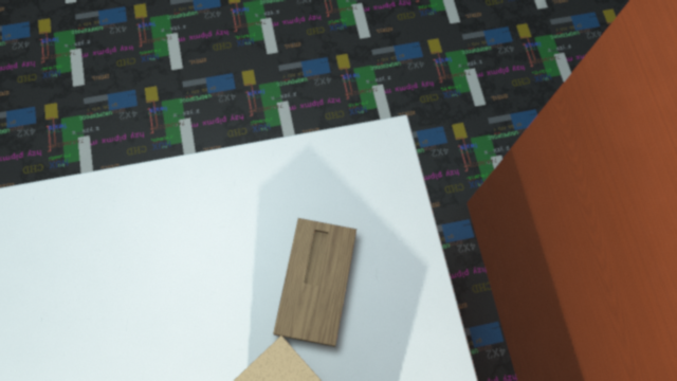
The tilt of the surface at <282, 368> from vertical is 90°.
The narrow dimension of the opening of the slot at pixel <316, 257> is 2 centimeters.
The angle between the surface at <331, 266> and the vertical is 90°.
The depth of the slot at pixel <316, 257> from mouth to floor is 1 centimeter.
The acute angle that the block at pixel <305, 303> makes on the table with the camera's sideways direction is 79°.
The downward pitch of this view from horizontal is 72°.
